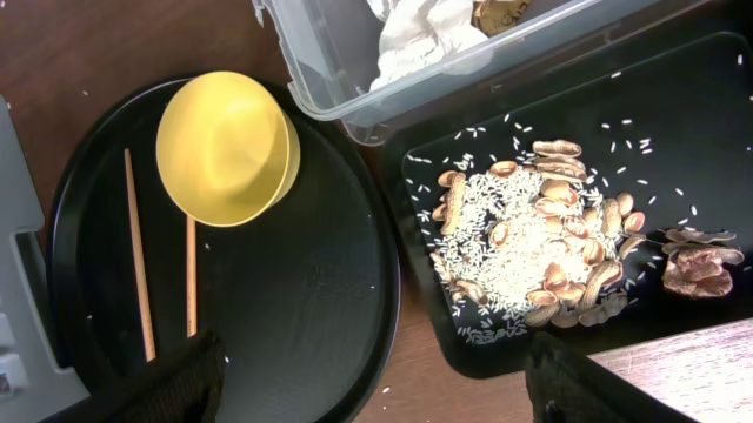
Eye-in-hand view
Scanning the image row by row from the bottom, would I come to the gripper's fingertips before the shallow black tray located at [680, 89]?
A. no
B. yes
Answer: B
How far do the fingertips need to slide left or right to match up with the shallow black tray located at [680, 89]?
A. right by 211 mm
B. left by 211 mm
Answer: A
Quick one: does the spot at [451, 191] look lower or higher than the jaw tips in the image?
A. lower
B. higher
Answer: B
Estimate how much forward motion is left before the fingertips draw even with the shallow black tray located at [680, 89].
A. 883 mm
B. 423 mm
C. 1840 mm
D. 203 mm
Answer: D
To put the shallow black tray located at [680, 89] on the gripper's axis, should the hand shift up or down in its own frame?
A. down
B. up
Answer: B
